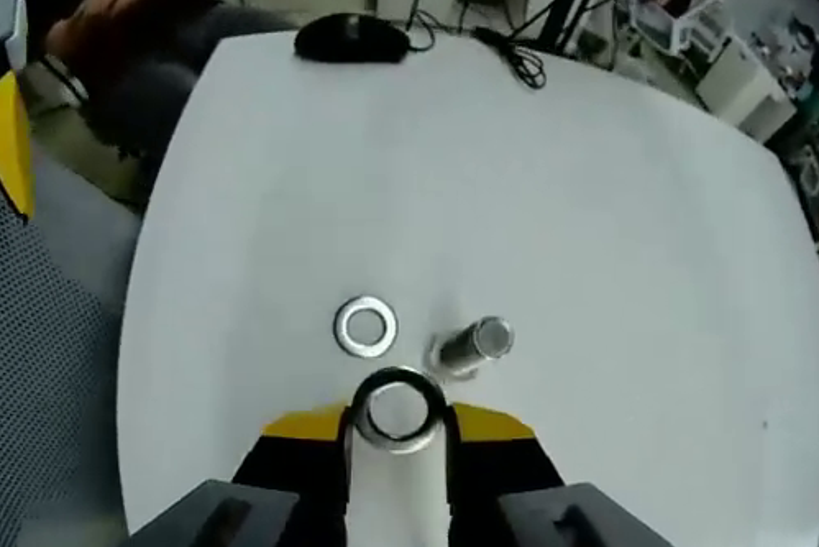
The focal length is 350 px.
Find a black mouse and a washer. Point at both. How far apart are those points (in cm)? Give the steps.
Black mouse: pixel (343, 38), depth ≈ 28.4 cm
Washer: pixel (361, 303), depth ≈ 20.2 cm
Gap in the image plane ≈ 23.3 cm
Depth gap = 28.4 - 20.2 = 8.2 cm
Total distance = √(gap in the image plane² + depth gap²) = √(23.3² + 8.2²) = 24.7 cm
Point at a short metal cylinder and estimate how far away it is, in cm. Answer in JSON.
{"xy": [480, 344], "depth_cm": 13.1}
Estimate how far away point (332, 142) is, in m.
0.254
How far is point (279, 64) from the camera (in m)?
0.293
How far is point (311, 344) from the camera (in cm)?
19.0
